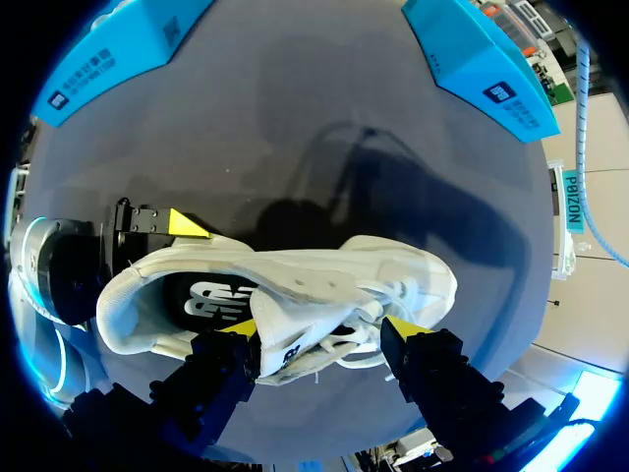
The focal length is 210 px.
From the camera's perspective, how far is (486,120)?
10.39 inches

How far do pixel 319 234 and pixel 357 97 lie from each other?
0.551 ft

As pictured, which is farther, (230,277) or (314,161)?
(314,161)

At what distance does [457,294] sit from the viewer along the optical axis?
249mm

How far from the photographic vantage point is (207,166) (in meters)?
0.166

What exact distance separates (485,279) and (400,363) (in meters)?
0.292

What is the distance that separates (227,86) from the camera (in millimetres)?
162

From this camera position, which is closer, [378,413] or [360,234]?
[360,234]

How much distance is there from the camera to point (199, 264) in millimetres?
95

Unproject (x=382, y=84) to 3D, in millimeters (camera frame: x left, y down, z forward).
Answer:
(-72, -208, 207)

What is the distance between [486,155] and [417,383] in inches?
14.84

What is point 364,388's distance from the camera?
21.9 cm

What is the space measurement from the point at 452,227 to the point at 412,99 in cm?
18.5

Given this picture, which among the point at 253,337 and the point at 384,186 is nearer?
the point at 253,337

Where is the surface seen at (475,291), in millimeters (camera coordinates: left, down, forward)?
(-233, 78, 260)

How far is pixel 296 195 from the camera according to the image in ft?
0.620

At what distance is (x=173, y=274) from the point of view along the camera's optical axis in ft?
0.411

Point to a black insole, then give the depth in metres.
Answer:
(212, 299), 0.137 metres
